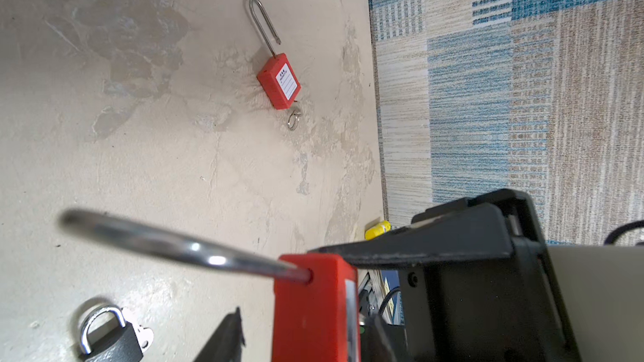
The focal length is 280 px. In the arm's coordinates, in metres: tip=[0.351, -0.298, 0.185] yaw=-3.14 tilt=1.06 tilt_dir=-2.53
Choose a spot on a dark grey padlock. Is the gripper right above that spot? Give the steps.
Dark grey padlock: at (111, 358)
Where the gripper would land: (303, 332)
Error right in the picture: about 0.012 m (measured in the arm's xy plane; from this camera angle, the point appears left of the landing spot)
Error up in the picture: about -0.063 m
Picture right, in the arm's axes = (cos(yaw), sin(yaw)) = (cos(-3.14), sin(-3.14)) = (-1.000, -0.002)
Picture up, in the arm's axes = (-sin(yaw), cos(yaw)) = (0.002, -1.000)
Move = error right * picture right + error up * picture up = 0.012 * (-1.000, -0.002) + (-0.063) * (0.002, -1.000) = (-0.012, 0.063) m
New position = tip + move = (0.351, -0.298) + (-0.012, 0.063) = (0.339, -0.235) m
Length of the move = sqrt((-0.012)^2 + 0.063^2) = 0.064 m
Lined up (within 0.02 m)? 0.064 >= 0.02, so no
